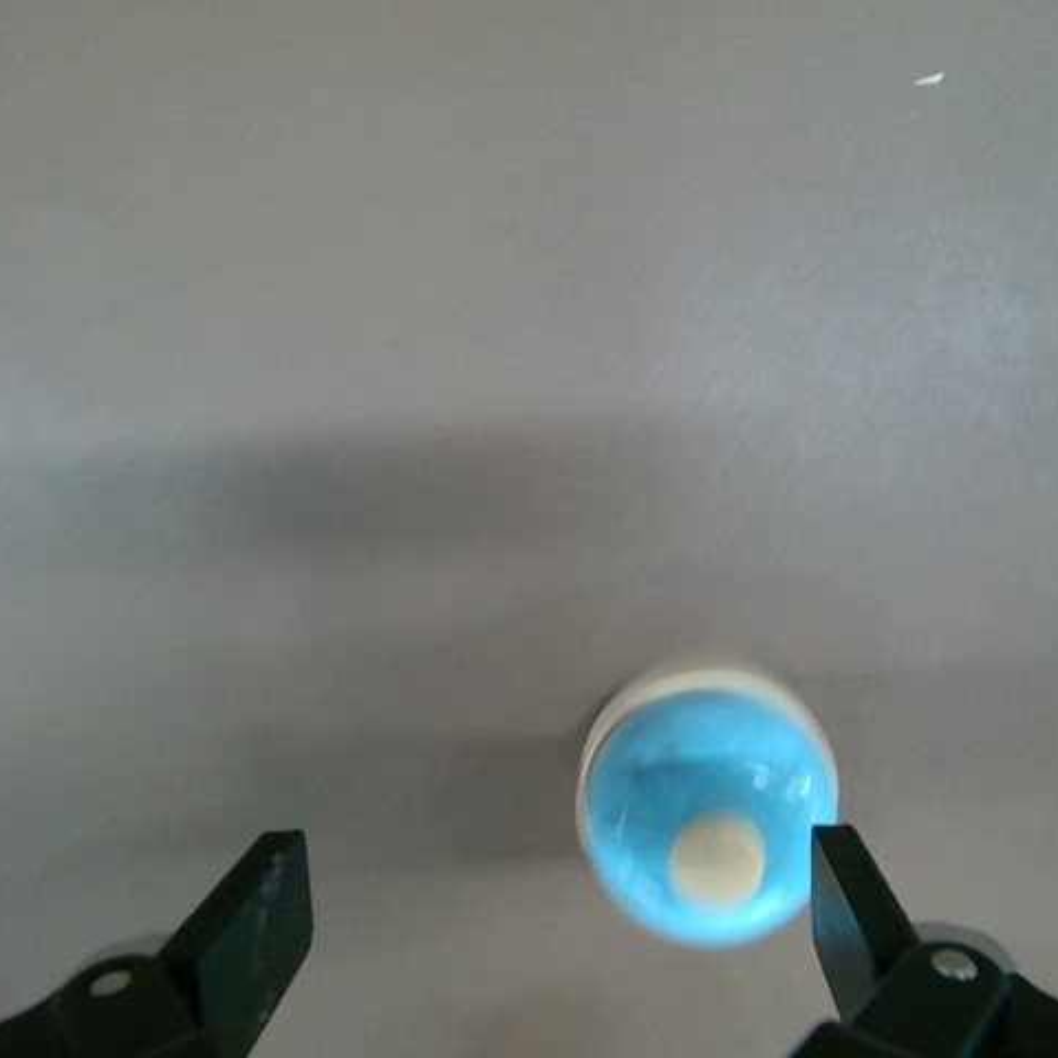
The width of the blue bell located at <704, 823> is 6.0 centimetres.
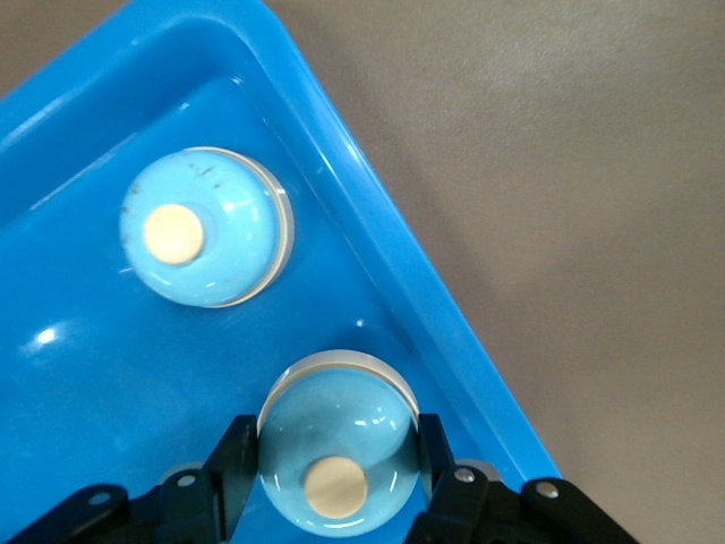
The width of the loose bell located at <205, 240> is 6.2 centimetres.
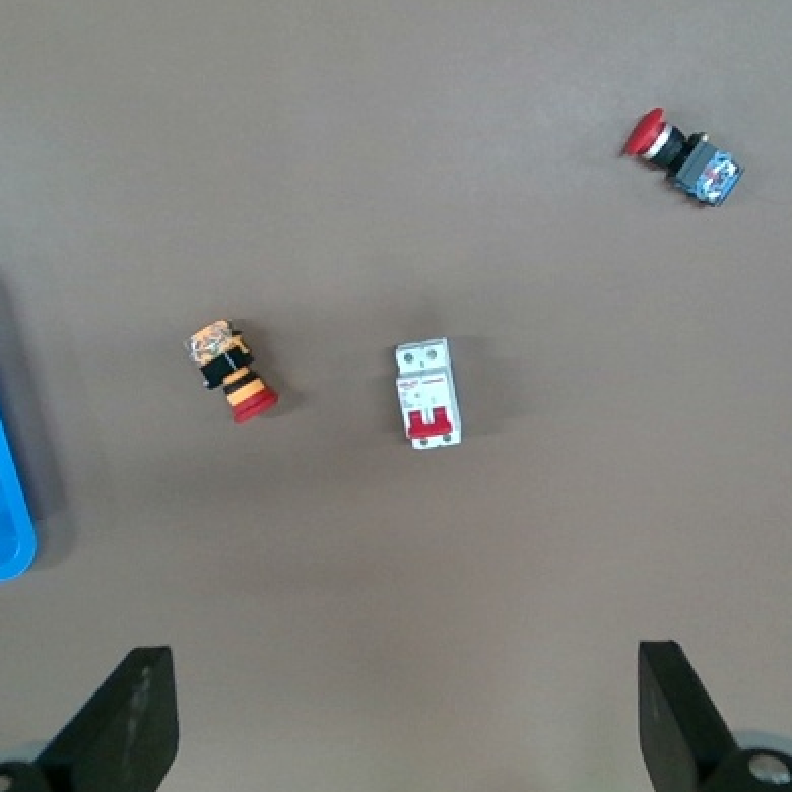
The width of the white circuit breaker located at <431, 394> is 4.0 centimetres.
